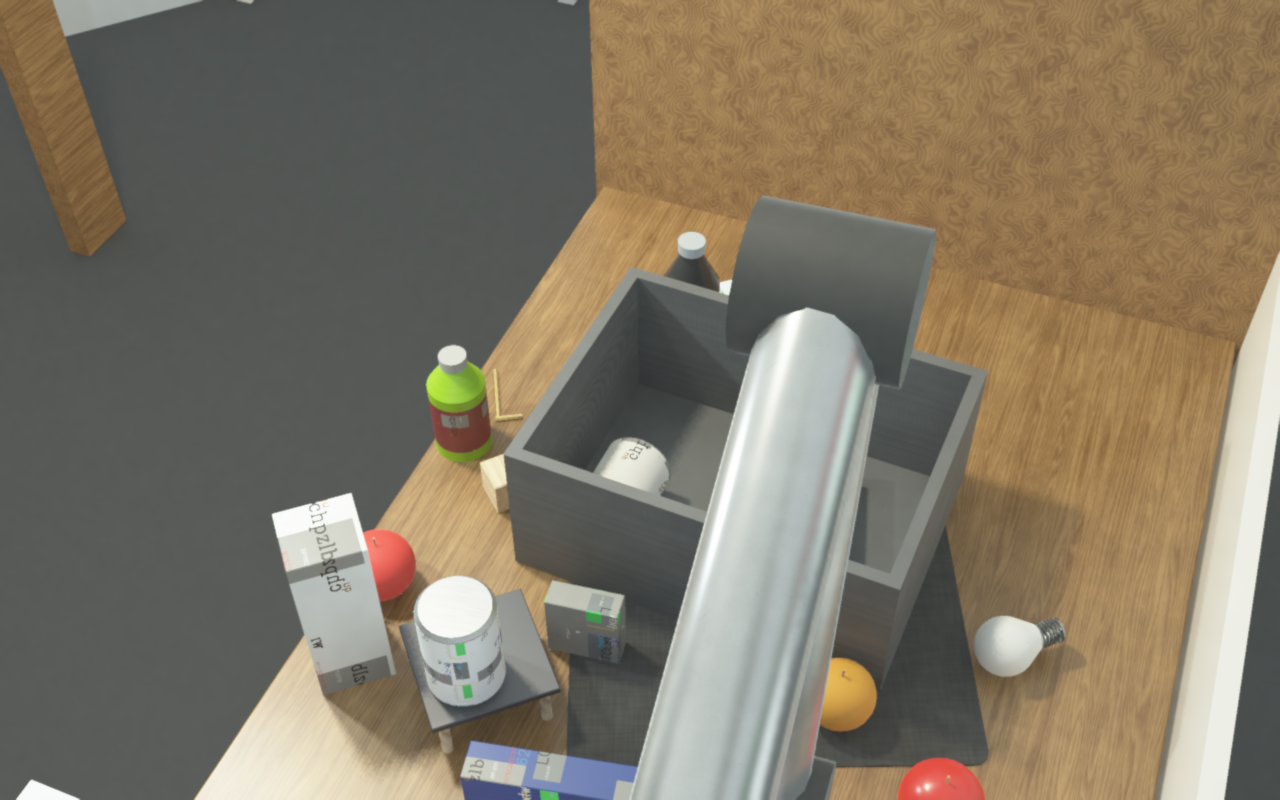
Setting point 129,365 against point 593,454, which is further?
point 129,365

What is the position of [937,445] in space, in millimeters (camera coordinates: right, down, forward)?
(320, 49, 1594)

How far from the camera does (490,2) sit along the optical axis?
3524 mm

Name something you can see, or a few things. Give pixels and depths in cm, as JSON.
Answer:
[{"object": "bulb", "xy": [1014, 643], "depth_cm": 142.1}, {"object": "box", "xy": [335, 593], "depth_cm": 134.9}]

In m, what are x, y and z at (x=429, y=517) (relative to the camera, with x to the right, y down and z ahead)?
(-0.228, 0.127, 1.605)

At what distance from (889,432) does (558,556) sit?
38.8 cm

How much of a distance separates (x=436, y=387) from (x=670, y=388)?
282 millimetres

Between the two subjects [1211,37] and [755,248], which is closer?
[755,248]

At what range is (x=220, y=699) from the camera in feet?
7.23

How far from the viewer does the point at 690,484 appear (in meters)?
1.63

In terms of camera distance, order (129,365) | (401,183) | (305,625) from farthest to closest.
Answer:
1. (401,183)
2. (129,365)
3. (305,625)

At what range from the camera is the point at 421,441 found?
8.390 feet

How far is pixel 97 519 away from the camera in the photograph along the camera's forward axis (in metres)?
2.44

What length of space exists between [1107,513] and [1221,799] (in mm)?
466

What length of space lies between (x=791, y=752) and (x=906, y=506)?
523mm

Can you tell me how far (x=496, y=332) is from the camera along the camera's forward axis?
2743mm

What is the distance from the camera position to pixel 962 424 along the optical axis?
1.46 meters

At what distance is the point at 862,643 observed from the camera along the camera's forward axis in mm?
1400
